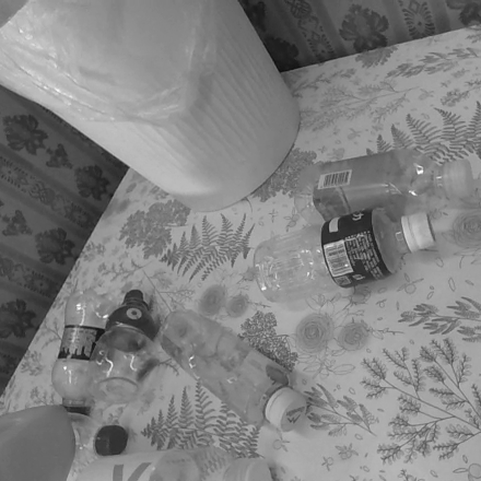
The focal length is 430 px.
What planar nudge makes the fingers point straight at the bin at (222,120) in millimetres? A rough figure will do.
Move the gripper 60 mm to the left and 15 mm up.

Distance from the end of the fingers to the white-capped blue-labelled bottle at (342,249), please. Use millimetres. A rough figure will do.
The fingertips are 272 mm from the white-capped blue-labelled bottle at (342,249).

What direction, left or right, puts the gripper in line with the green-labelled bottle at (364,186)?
Hmm, right.

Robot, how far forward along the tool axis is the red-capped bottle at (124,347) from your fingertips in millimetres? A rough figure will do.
325 mm forward.

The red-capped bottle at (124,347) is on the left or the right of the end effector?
Left for the red-capped bottle at (124,347).

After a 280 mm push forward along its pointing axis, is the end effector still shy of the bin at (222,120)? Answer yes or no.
yes

